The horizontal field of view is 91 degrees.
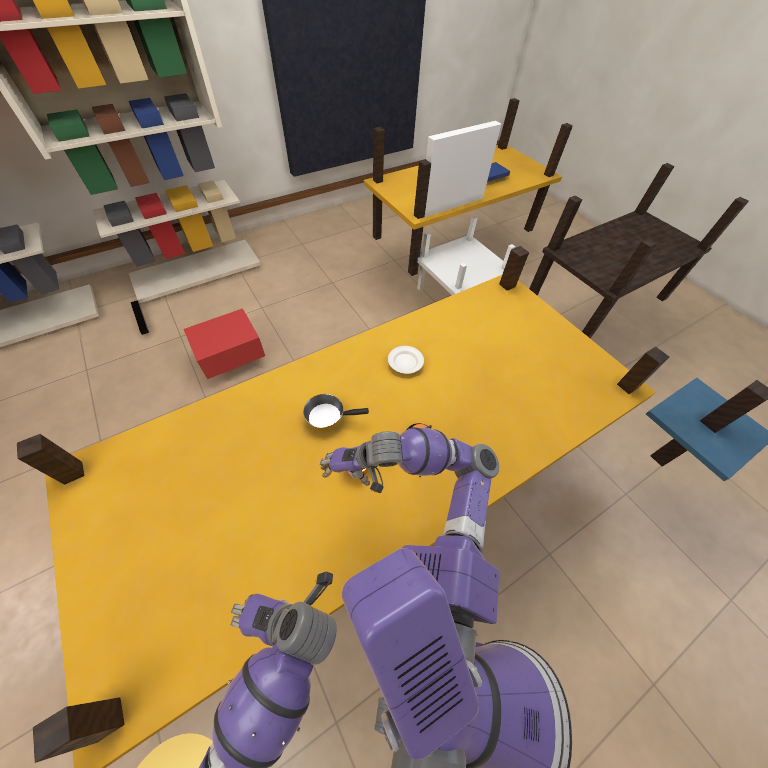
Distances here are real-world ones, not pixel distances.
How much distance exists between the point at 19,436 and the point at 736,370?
15.201 feet

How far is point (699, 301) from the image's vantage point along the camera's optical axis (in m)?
3.048

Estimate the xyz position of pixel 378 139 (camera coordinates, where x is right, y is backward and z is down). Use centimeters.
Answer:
(-3.3, -224.5, -147.2)

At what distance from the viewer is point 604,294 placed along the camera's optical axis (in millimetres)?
1964

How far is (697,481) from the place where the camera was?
6.983ft

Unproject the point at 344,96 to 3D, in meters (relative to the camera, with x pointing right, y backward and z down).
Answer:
(-0.317, -2.991, -2.306)

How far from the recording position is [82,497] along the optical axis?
1.194 meters

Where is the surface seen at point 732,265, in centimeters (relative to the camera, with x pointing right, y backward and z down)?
(271.7, -290.7, -92.4)

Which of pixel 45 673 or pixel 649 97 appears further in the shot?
pixel 649 97

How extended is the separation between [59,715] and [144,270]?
9.852ft

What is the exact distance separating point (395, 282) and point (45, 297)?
8.611ft

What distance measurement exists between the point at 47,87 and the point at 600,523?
359.0 cm

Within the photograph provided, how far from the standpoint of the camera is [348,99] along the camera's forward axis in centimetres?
302.2

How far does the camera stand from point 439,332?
5.481 feet

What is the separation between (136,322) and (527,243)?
3.326 meters

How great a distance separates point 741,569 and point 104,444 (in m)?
2.907

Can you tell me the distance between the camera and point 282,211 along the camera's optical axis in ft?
11.455

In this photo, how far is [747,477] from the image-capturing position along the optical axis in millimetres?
2153

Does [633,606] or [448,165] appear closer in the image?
[633,606]

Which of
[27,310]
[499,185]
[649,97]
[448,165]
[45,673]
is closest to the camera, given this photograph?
[45,673]

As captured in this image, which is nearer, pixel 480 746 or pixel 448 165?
pixel 480 746

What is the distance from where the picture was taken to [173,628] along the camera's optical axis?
999mm

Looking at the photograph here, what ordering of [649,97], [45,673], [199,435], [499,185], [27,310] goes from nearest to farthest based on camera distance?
[199,435] < [45,673] < [499,185] < [27,310] < [649,97]
